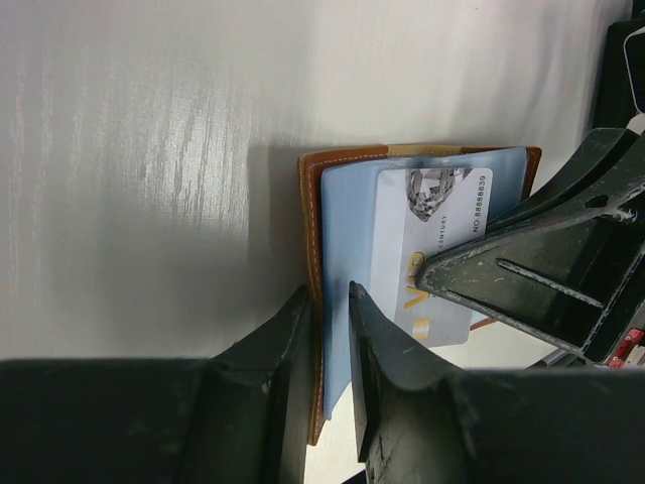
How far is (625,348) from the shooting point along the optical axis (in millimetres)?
163

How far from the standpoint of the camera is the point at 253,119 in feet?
0.380

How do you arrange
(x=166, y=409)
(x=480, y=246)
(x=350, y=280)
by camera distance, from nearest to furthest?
(x=166, y=409), (x=350, y=280), (x=480, y=246)

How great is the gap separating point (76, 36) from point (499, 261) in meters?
0.165

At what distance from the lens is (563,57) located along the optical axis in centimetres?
24.1

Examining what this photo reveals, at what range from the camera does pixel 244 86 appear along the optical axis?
0.111 meters

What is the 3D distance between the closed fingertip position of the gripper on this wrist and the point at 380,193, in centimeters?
4.3

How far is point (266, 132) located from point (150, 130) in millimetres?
34

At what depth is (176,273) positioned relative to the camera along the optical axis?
0.374ft

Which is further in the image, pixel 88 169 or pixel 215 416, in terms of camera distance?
pixel 88 169

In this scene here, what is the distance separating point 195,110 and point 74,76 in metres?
0.028

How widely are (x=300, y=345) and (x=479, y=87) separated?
0.160 meters

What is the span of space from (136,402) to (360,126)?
129mm

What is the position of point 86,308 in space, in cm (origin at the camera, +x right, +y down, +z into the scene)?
(-6.2, 1.7, 10.0)

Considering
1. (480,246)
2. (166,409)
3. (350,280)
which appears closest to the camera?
(166,409)

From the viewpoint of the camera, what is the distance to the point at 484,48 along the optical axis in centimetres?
18.2

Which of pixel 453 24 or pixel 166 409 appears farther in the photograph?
pixel 453 24

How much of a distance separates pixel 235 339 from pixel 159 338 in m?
0.026

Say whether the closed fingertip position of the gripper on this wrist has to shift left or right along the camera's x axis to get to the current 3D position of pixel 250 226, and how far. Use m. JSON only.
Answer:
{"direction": "left", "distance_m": 0.026}

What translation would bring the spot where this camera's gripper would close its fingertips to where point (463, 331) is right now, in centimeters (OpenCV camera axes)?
(6.4, 2.3, 3.9)

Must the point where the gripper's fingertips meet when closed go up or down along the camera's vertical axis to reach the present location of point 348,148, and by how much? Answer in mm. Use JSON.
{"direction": "up", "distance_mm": 53}

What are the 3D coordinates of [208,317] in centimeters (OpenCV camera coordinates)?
(-3.8, 2.4, 12.5)

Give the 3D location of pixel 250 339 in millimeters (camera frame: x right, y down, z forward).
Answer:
(-18, 22, 91)

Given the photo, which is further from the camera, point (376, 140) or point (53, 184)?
point (376, 140)

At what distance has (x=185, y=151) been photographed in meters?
0.105

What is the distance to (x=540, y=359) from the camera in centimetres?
40.2

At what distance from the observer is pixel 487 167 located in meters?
0.173
